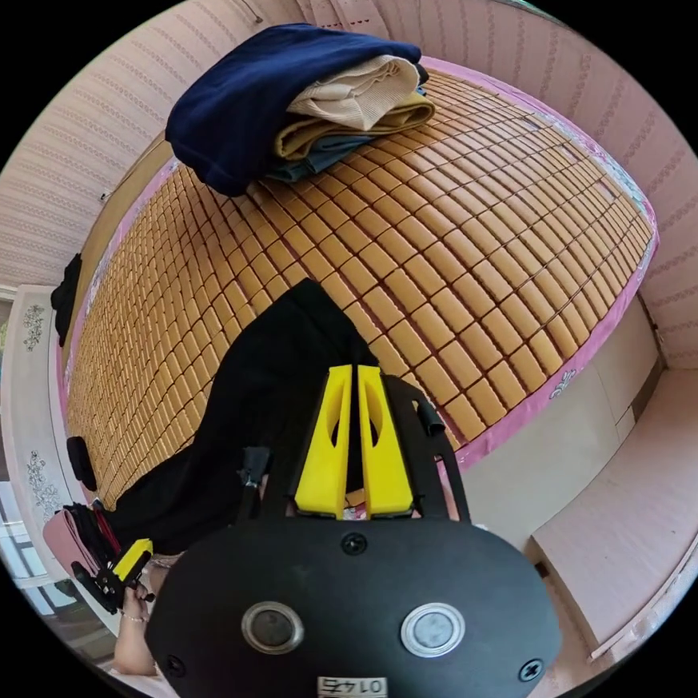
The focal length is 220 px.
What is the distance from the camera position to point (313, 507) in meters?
0.054

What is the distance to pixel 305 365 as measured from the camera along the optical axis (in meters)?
0.190

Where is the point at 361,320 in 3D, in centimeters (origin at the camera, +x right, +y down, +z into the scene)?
(1.0, -2.3, 18.1)

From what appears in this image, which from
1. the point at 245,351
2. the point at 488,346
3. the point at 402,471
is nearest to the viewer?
the point at 402,471

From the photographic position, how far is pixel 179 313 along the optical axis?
244 mm

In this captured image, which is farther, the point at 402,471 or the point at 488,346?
the point at 488,346

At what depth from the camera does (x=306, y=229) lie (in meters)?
0.205

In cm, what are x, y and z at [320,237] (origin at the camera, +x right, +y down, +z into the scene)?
(-2.8, -10.7, 20.0)

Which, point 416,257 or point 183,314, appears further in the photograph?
point 183,314

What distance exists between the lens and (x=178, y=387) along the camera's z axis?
0.754 feet

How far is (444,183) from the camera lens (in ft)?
0.570

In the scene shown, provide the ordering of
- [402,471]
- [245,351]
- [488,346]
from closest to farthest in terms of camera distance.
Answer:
[402,471] < [488,346] < [245,351]

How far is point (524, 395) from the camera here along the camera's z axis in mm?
138

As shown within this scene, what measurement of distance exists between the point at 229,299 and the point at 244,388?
0.097 metres

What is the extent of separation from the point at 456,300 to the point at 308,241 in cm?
14.5

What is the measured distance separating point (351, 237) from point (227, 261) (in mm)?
146

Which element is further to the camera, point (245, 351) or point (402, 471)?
point (245, 351)

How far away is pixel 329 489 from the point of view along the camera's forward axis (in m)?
0.059

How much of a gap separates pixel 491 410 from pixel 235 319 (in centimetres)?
24.7

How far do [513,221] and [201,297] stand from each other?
0.338 metres

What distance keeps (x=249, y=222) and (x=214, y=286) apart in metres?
0.085

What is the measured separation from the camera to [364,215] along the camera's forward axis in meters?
0.190

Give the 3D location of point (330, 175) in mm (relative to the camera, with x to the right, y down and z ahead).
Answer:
(-22, -193, 208)
